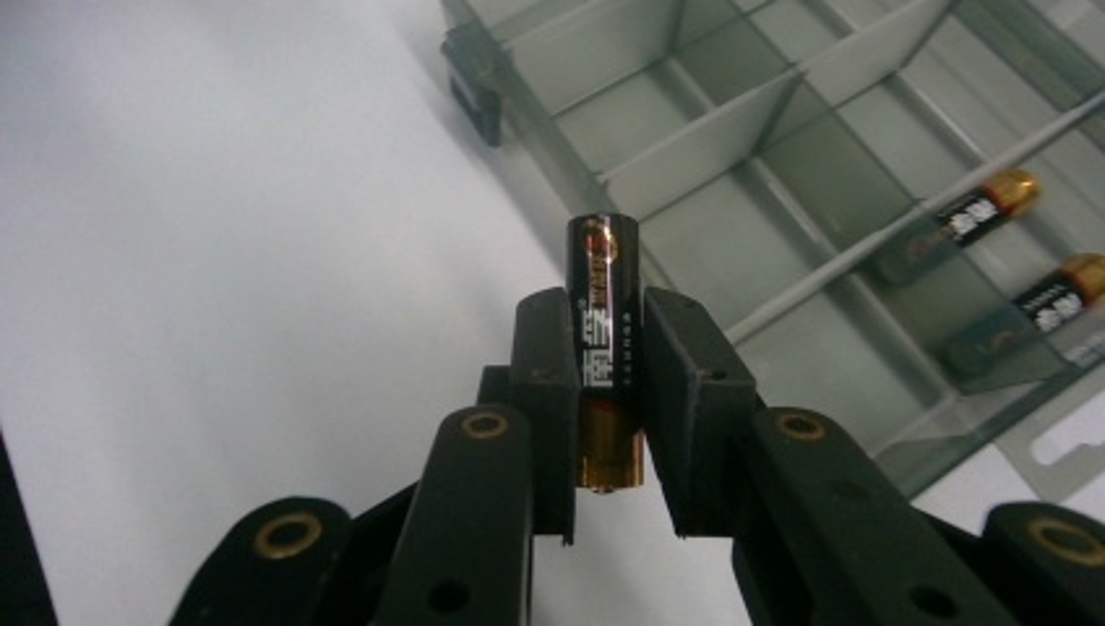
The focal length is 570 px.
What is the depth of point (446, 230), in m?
0.186
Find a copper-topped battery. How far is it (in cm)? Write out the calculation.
Location: (603, 275)
Edge pixels: (603, 214), (607, 491)
Apparent span = √((607 − 603)² + (491 − 214)²) = 277 px
Real span ≈ 4.6 cm
Depth = focal length × real span ÷ apparent span = 570 × 4.6 ÷ 277 = 9.5 cm
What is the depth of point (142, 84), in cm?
20.8
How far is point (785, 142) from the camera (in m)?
0.169
